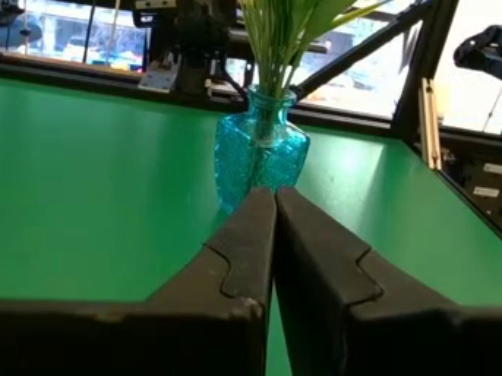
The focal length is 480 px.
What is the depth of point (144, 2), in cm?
108.1
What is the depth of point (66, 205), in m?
0.440
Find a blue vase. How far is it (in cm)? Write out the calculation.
Location: (261, 145)
Opposite edges: (216, 158), (299, 130)
Apparent span = √((299 − 216)² + (158 − 130)²) = 88 px
Real span ≈ 8.5 cm
Depth = focal length × real span / apparent span = 480 × 8.5 / 88 = 46.4 cm
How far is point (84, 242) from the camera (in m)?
0.395
